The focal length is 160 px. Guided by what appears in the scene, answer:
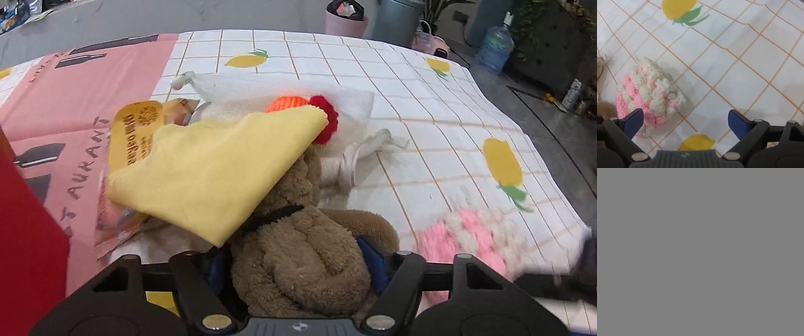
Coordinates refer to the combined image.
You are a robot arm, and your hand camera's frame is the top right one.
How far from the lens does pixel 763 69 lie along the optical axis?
0.18 metres

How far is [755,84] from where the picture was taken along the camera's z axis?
0.576 ft

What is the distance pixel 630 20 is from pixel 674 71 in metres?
0.16

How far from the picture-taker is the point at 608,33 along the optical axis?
0.908ft

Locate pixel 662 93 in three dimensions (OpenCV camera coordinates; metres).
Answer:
(-0.040, 0.010, 0.162)

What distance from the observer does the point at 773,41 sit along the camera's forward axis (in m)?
0.19

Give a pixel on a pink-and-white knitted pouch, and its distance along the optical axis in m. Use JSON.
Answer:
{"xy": [649, 94], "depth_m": 0.163}

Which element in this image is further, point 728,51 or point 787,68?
point 728,51

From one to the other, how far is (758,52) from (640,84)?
0.489 feet

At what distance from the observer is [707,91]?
18.8 centimetres

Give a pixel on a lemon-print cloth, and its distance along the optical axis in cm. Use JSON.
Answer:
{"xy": [730, 58], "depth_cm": 19.2}

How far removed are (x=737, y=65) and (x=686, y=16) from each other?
11.8 cm

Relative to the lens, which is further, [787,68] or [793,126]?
[787,68]

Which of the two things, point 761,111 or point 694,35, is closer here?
point 761,111

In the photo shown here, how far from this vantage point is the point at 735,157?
59 mm

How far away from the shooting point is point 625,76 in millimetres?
188

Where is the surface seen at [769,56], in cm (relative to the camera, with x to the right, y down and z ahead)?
(8.6, -3.3, 18.1)

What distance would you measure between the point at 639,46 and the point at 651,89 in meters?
0.11

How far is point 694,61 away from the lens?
0.21m
